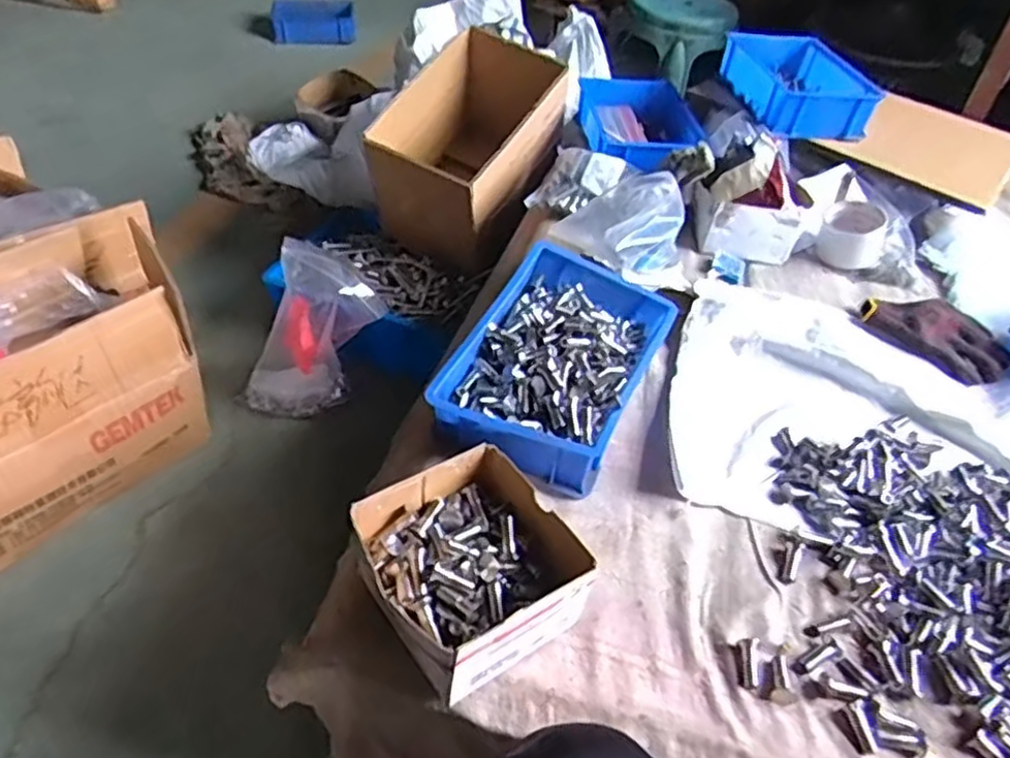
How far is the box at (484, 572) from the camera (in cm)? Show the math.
Edge pixels: (412, 475), (530, 656)
Real size ≈ 16.9 cm
Size in the image = √((530 − 412)² + (656 − 475)²) = 216 px
Focal length ≈ 730 px
Depth = focal length × real size / size in the image = 730 × 16.9 / 216 = 57.1 cm
